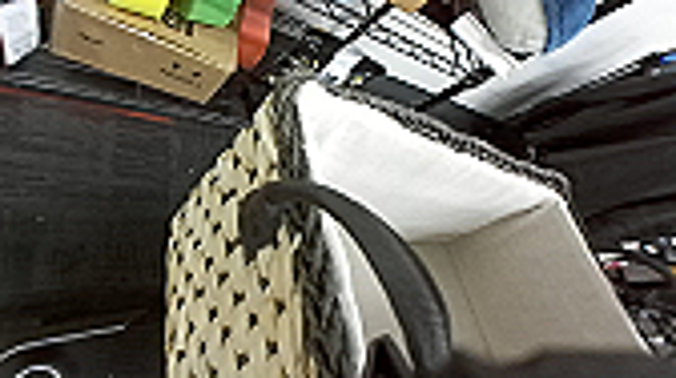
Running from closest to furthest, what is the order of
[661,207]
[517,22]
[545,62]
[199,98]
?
[517,22], [199,98], [661,207], [545,62]

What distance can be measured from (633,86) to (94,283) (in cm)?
171.8

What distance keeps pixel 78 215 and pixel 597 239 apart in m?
1.537

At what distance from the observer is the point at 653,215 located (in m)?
1.136

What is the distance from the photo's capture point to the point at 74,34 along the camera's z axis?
56.4 cm

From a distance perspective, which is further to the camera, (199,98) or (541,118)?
(541,118)

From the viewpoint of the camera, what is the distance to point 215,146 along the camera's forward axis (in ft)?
3.225

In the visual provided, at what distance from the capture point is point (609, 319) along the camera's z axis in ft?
1.138

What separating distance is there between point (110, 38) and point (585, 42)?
154.8cm

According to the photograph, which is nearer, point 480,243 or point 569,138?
point 480,243

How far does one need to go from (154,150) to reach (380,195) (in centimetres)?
72.3

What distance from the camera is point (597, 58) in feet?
4.735

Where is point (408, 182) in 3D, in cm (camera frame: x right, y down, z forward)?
(7.0, -1.5, 33.8)

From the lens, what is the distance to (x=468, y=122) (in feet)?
6.100

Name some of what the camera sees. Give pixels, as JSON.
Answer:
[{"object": "dark loop handle", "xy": [396, 259]}]

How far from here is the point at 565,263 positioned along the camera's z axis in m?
0.381

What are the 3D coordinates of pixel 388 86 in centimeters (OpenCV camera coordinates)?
(22.2, -45.5, 145.5)

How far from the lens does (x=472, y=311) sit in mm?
443
